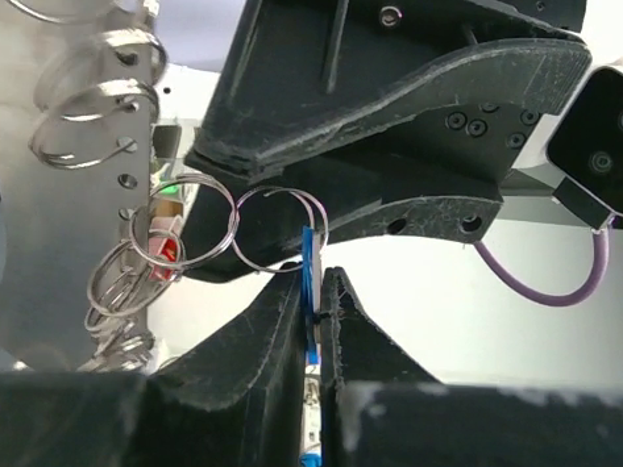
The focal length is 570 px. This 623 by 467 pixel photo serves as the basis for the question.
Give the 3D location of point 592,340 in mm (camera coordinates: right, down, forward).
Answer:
(1462, 555, 2919)

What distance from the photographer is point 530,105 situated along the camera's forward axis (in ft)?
0.560

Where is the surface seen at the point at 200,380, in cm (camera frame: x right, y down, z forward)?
(-1.4, 1.9, 7.4)

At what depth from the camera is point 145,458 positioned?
0.039 m

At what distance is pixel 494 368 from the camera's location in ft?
9.397

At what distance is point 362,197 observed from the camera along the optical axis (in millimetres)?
172

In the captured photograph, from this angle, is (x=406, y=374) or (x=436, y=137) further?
(x=436, y=137)

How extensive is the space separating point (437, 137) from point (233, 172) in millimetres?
94

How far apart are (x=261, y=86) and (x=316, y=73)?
0.056 ft

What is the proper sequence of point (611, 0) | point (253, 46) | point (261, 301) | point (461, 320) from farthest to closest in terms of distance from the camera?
1. point (461, 320)
2. point (611, 0)
3. point (253, 46)
4. point (261, 301)

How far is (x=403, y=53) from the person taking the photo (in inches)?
6.32

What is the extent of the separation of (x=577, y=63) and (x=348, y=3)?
0.230 ft

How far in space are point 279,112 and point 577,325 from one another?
10.489 ft

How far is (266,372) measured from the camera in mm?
79

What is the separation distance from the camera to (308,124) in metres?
0.127

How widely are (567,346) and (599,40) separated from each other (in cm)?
241.4

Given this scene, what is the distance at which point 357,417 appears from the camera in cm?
3.2

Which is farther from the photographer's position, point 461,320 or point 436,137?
point 461,320

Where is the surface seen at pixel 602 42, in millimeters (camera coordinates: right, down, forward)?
(448, -294, 843)

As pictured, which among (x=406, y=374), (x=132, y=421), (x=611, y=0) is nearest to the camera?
(x=132, y=421)

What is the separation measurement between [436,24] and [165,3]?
74.1 cm

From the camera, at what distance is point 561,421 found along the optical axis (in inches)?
1.23

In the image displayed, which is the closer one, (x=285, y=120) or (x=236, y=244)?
(x=285, y=120)
